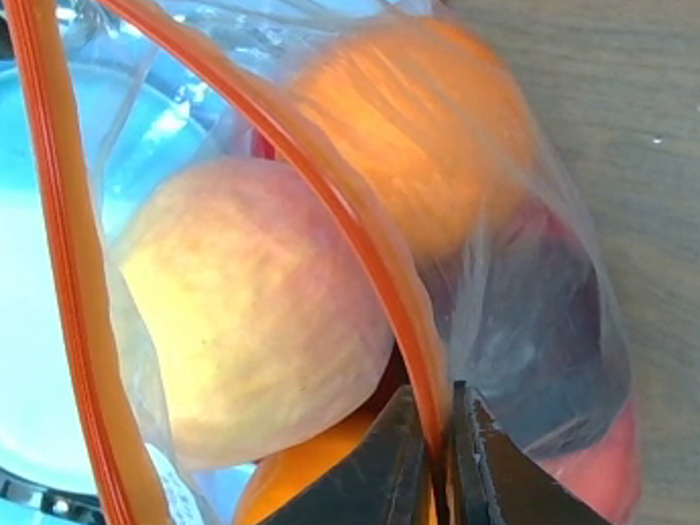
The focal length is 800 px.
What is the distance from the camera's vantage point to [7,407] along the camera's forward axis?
0.427 metres

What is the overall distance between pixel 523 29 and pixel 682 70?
6.9 cm

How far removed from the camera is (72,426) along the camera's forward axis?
1.362 feet

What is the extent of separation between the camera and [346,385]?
189 mm

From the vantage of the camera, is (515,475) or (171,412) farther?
(171,412)

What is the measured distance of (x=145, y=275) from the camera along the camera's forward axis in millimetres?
179

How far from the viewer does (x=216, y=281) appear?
0.584 ft

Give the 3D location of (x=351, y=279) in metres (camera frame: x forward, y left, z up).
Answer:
(0.185, -0.001, -0.004)

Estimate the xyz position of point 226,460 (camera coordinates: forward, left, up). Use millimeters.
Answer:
(190, 28, -46)

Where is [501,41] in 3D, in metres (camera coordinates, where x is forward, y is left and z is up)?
(0.342, -0.065, 0.095)

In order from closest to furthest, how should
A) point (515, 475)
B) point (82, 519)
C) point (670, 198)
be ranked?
point (515, 475) → point (670, 198) → point (82, 519)

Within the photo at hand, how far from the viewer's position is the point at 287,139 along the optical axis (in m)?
0.145

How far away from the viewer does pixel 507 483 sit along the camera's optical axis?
0.091m

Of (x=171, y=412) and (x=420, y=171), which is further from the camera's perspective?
(x=420, y=171)

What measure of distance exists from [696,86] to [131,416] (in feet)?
0.889

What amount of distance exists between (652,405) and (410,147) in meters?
0.193

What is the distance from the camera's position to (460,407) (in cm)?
12.9

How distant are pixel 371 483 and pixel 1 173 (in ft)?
1.222

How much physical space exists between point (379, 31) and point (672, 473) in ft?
0.755

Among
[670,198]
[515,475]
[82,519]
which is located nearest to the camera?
[515,475]

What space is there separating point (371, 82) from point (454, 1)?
153 mm

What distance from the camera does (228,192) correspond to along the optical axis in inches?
7.35

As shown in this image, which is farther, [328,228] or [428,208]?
[428,208]
